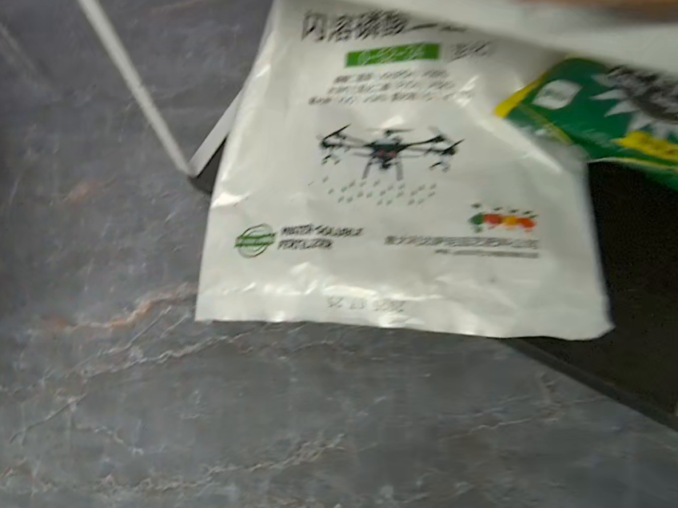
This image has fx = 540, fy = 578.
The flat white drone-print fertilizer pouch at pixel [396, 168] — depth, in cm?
31.0
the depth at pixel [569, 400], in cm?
26.7
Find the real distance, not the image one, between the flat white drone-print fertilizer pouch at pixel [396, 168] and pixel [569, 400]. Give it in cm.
13.7
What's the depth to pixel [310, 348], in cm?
29.5
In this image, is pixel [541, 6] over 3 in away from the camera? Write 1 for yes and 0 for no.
1
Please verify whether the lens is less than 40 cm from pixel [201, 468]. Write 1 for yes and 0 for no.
1
